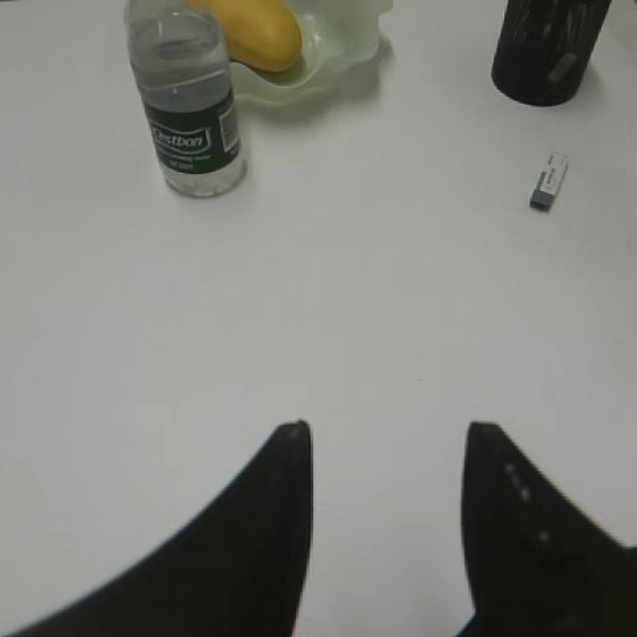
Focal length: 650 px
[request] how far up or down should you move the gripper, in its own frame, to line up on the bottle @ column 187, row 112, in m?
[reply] up by 0.037 metres
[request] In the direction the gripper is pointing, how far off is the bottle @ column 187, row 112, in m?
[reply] roughly 0.332 metres
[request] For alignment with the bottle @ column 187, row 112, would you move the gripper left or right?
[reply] left
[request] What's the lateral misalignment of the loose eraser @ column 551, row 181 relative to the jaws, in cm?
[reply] right by 13.2 centimetres
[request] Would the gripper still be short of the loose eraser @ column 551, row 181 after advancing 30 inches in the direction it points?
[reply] no
